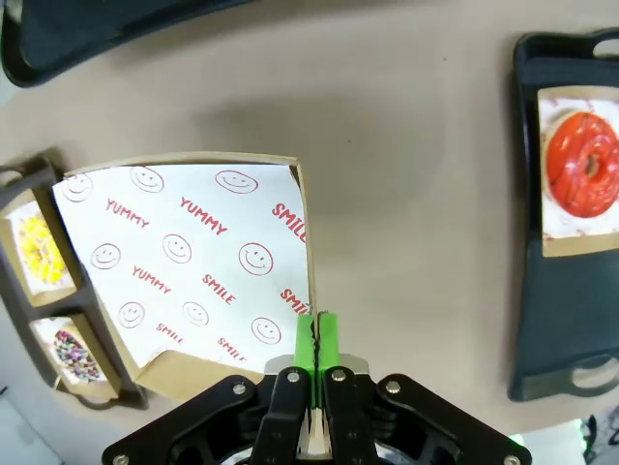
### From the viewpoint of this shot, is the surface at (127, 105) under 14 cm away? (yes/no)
No.

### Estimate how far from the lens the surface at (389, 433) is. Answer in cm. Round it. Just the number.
9

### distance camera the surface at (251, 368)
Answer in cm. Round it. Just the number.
17

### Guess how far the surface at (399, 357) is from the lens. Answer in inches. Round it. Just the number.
14

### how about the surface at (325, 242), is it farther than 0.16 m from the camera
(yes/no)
Yes.

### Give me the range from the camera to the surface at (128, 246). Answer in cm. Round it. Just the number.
15

